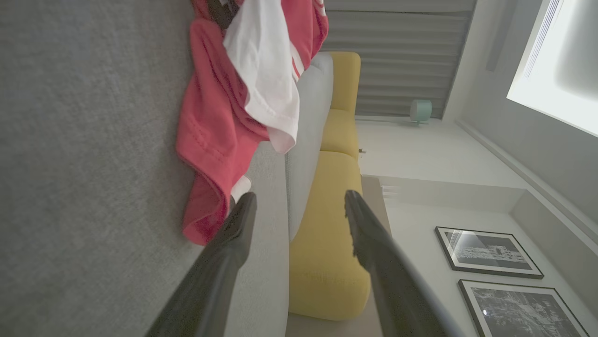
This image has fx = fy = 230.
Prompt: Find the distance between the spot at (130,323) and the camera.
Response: 11.7 cm

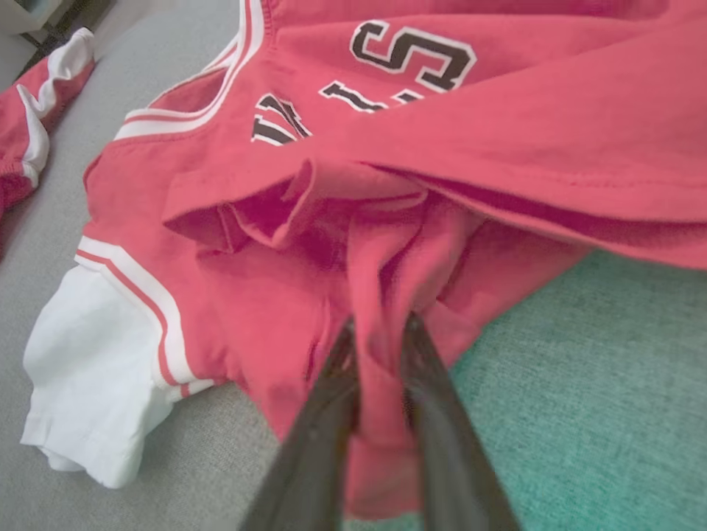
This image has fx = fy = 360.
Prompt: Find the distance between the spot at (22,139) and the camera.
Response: 33.0 cm

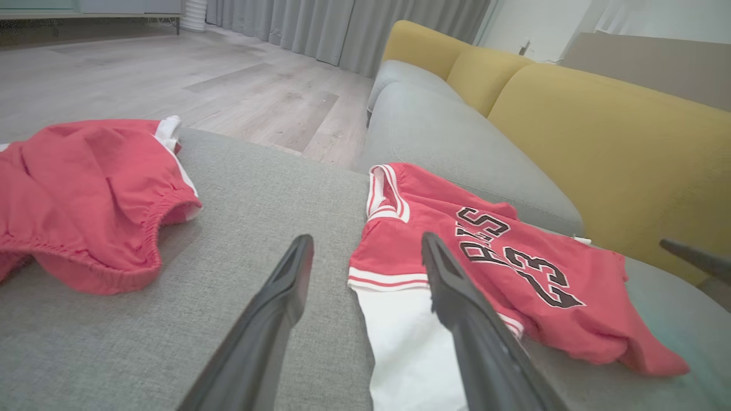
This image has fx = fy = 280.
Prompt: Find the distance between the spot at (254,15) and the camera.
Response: 317.5 cm

